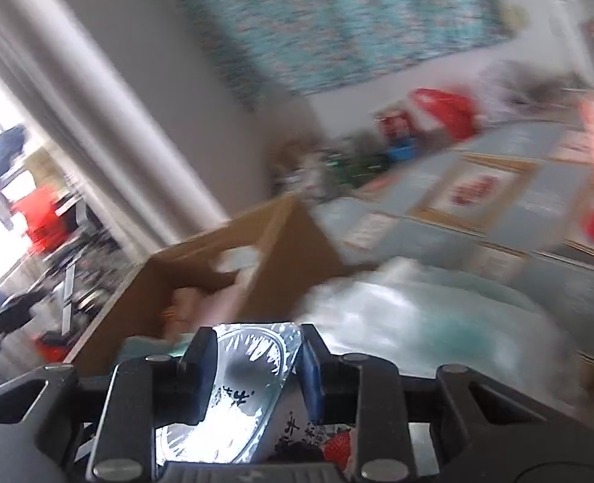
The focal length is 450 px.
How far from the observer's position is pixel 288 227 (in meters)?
0.48

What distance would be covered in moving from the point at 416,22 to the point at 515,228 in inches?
57.19

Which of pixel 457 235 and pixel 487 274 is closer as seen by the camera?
pixel 487 274

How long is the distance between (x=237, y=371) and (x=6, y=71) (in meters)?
1.84

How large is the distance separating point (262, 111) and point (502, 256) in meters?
1.76

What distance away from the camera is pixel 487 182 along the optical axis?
50.1cm

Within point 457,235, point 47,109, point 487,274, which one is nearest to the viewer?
point 487,274

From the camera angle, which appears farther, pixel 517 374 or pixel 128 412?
pixel 517 374

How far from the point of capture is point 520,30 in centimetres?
146.6

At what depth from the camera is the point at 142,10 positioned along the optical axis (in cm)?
166.1

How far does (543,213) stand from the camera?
1.316 ft

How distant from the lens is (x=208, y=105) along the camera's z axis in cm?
184.1

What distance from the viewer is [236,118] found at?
1.97 metres

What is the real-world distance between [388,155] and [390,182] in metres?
1.28

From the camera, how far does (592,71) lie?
127.9 centimetres

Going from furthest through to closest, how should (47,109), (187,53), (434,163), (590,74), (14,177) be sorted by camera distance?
(14,177) > (187,53) > (47,109) > (590,74) > (434,163)

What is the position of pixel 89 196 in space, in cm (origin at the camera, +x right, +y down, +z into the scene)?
(-85.1, -18.6, 172.8)

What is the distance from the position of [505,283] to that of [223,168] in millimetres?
1553

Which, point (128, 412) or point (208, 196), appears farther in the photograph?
point (208, 196)

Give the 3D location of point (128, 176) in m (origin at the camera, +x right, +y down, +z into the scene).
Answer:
(-0.644, -0.250, 1.654)

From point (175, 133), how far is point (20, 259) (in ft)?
4.69

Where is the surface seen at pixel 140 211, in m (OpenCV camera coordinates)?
(-0.618, -0.119, 1.730)

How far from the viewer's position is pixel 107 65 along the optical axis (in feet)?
4.79
